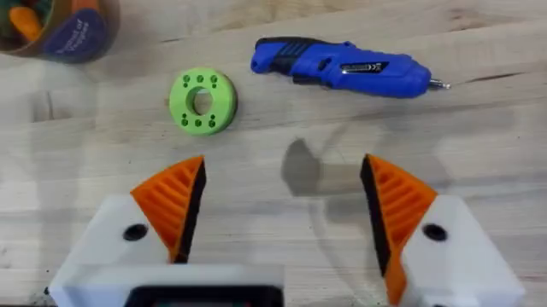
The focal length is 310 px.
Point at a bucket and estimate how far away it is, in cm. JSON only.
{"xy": [71, 41], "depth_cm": 39.9}
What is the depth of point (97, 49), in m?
0.450
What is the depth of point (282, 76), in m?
0.400
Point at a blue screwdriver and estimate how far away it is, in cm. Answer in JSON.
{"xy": [340, 66], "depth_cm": 34.3}
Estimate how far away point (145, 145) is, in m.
0.444
